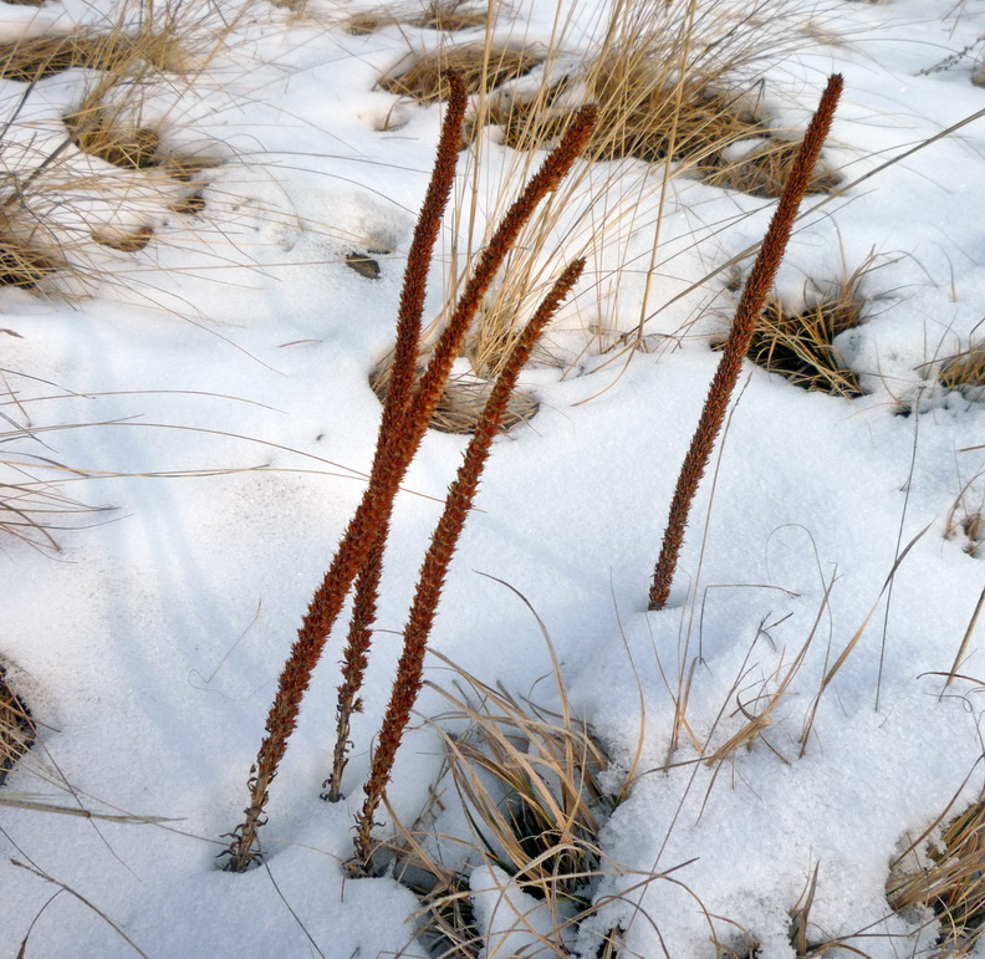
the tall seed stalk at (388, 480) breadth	21 millimetres
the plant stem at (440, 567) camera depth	768 millimetres
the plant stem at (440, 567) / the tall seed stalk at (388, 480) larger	the tall seed stalk
